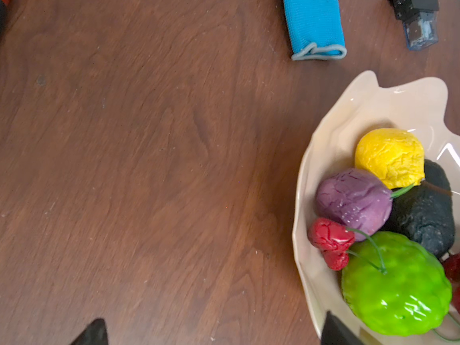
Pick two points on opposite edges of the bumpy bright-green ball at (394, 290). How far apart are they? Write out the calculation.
Physical span ≈ 7.3 cm
Edges: (364, 322), (431, 254)
Apparent span = sqrt((431 - 364)^2 + (322 - 254)^2) = 95 px
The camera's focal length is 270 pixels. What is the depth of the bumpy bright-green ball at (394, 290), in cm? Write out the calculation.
Distance from the camera = focal length * physical span / apparent span = 270 * 7.3 / 95 = 20.7 cm
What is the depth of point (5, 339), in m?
0.171
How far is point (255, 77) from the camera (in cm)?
25.9
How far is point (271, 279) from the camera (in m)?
0.244
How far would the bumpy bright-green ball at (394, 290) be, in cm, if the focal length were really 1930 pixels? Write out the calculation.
Distance from the camera = focal length * physical span / apparent span = 1930 * 7.3 / 95 = 148.3 cm
